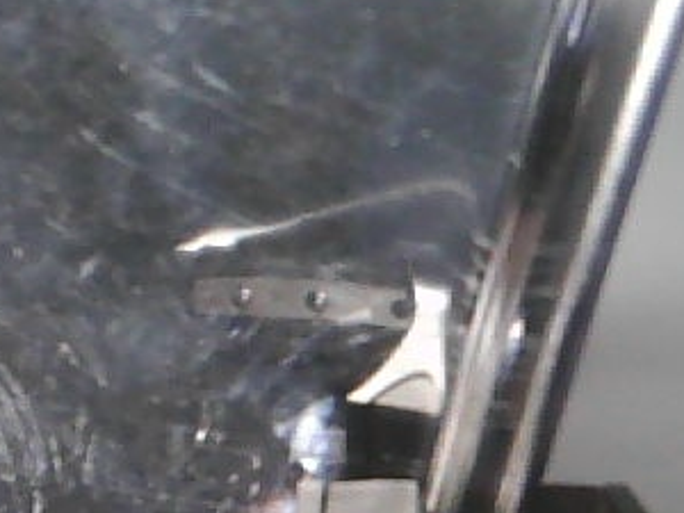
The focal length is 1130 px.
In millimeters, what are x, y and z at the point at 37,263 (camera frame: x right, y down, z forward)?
(-43, 1, 166)

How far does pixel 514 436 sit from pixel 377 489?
1.4 centimetres

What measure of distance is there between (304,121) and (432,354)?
0.127ft

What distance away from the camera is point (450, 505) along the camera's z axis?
10.8 centimetres

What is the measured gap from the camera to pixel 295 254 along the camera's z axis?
0.513 feet

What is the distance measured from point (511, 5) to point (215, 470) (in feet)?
0.251

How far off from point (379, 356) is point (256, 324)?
0.067 ft

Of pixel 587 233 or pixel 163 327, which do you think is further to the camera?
pixel 163 327

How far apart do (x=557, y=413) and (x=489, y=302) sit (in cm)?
2.6

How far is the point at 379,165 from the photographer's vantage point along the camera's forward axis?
0.153m

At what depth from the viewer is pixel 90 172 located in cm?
16.5

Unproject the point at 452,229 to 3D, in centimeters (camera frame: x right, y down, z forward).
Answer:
(1.5, -0.4, 14.8)

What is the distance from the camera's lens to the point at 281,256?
0.158 m

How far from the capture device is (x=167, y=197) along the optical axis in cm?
16.2

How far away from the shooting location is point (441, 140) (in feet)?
0.496

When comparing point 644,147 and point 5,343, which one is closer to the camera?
point 644,147

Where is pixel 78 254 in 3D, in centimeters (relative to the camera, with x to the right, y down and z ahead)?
(-3.7, 0.0, 16.4)

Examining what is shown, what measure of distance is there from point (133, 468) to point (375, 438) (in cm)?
3.8

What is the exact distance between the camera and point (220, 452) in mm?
162

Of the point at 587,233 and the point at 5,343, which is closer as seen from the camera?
the point at 587,233

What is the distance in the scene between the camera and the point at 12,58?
0.169 metres
